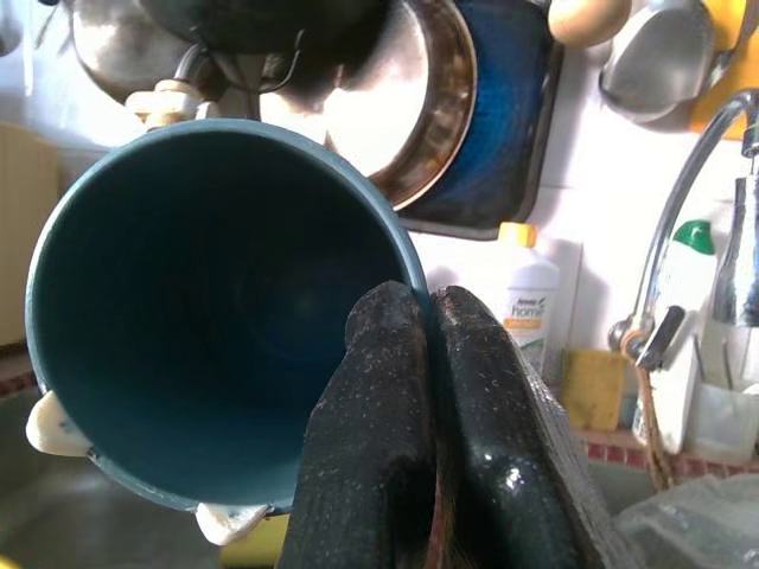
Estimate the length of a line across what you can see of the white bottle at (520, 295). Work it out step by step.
True span ~ 7.3 cm
Opposite edges: (485, 289), (553, 302)
Span in the image = sqrt((553 - 485)**2 + (302 - 289)**2) = 69 px
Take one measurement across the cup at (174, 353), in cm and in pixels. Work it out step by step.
True span ~ 8.5 cm
Opposite edges: (101, 468), (310, 141)
Span in the image = sqrt((310 - 101)**2 + (468 - 141)**2) = 388 px
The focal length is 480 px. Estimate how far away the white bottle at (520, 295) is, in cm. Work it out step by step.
Depth = focal length * true span / span in the image = 480 * 7.3 / 69 = 50.8 cm
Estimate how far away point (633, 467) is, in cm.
49.1
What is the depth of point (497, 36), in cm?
50.2
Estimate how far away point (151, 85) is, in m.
0.526
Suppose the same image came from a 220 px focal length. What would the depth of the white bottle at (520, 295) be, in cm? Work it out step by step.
Depth = focal length * true span / span in the image = 220 * 7.3 / 69 = 23.3 cm
